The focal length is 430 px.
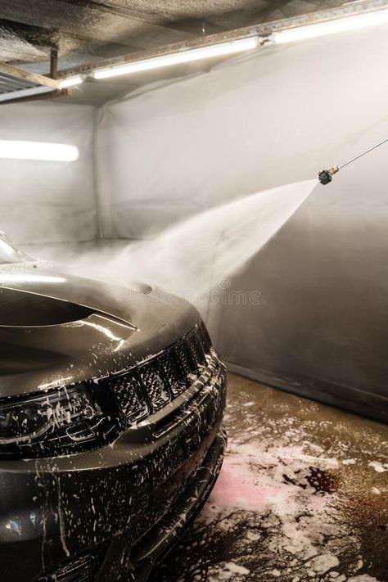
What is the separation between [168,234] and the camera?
6.37m

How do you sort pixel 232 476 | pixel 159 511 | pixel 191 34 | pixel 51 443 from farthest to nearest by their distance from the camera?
pixel 191 34
pixel 232 476
pixel 159 511
pixel 51 443

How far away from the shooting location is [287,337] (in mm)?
4957

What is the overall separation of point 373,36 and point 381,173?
1200 millimetres

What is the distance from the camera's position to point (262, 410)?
179 inches

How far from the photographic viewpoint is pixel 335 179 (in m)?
4.25

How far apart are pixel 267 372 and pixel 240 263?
4.51 ft

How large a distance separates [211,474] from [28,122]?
6.34 metres

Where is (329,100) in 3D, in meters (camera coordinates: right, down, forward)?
(1.33, -1.87, 4.19)

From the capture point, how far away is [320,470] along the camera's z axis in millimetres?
3465

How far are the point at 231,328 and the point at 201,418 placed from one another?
11.0 ft

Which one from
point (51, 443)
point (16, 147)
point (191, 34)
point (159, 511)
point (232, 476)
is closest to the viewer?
point (51, 443)

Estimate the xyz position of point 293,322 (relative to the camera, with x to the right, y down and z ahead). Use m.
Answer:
(1.13, 0.35, 4.88)

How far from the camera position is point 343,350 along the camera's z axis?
4.47 meters

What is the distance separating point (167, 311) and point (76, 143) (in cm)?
593

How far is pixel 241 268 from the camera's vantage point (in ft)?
17.7

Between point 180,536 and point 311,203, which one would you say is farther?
point 311,203

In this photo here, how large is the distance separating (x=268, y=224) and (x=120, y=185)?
3.20 metres

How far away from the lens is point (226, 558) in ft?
8.35

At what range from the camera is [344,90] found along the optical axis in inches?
160

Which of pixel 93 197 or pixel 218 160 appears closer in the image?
pixel 218 160

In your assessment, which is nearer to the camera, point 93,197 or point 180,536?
point 180,536

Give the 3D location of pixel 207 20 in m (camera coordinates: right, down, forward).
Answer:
(0.14, -2.83, 4.48)
